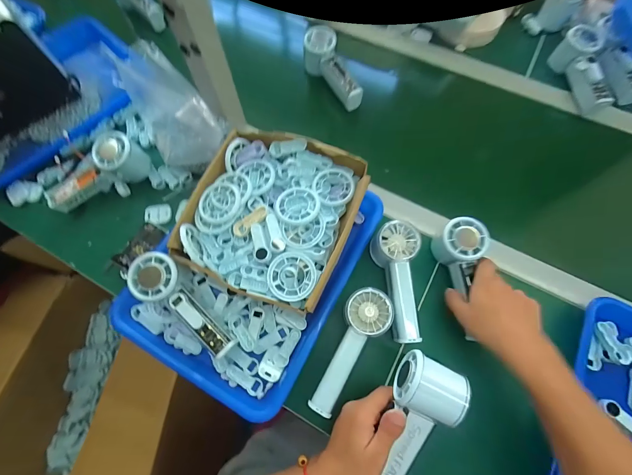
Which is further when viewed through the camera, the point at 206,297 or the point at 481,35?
the point at 481,35

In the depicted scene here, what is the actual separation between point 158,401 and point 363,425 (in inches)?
20.10

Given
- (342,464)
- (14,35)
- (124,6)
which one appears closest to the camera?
(342,464)

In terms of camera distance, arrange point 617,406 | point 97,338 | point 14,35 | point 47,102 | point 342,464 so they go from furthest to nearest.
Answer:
point 97,338 → point 47,102 → point 14,35 → point 617,406 → point 342,464

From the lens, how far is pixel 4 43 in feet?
1.399

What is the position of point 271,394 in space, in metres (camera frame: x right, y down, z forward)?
(-0.055, 0.193, 0.369)

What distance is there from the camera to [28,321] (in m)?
0.656

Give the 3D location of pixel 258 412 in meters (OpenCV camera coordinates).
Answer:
(-0.068, 0.208, 0.356)

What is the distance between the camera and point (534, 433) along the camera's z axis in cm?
34.2

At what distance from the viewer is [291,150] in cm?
41.3

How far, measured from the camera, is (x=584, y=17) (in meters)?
0.576

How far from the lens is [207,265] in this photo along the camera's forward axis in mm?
366

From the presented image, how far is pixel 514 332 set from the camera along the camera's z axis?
30.6 centimetres

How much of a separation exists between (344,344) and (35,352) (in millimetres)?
683

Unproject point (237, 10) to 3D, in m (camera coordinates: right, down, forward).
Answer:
(-0.138, -0.395, 0.523)

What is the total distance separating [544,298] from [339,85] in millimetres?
461

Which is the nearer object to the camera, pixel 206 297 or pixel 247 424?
pixel 206 297

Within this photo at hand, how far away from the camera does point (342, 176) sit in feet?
1.333

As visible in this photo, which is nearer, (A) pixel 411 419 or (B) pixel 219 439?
(A) pixel 411 419

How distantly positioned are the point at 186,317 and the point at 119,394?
0.380 metres

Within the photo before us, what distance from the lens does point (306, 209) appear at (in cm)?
37.7

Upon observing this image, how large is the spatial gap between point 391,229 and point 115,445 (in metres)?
0.647

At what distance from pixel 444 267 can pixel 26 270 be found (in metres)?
0.923
